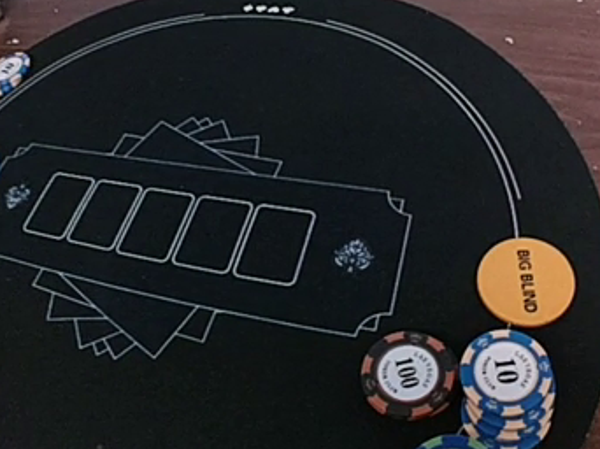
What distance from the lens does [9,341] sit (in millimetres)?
296

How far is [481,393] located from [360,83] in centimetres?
21.7

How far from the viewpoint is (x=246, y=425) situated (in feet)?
0.838

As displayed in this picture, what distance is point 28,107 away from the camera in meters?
0.408

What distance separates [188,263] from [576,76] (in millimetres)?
271

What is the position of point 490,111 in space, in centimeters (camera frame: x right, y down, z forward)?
(11.5, -6.8, 34.3)

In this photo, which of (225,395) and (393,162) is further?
(393,162)

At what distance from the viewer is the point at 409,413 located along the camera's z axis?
23.9cm

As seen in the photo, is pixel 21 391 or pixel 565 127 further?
pixel 565 127

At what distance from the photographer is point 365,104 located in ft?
1.180

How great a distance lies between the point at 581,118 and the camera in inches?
13.12

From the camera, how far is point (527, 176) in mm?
311

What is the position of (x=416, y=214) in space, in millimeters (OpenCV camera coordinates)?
(61, -5, 308)

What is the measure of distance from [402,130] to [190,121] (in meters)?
0.134

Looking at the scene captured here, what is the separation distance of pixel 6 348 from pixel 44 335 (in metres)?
0.025

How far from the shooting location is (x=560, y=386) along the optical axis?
9.51 inches

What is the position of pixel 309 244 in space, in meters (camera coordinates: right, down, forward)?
(0.005, 0.010, 0.307)

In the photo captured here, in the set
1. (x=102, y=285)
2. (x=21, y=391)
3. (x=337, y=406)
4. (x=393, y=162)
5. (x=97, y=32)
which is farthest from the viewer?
(x=97, y=32)

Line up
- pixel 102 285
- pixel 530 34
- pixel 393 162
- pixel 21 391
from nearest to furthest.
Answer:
pixel 21 391 < pixel 102 285 < pixel 393 162 < pixel 530 34

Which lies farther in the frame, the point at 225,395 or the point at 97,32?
the point at 97,32

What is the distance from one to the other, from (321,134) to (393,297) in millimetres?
116

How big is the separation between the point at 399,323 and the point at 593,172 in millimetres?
145

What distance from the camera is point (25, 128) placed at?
0.394m
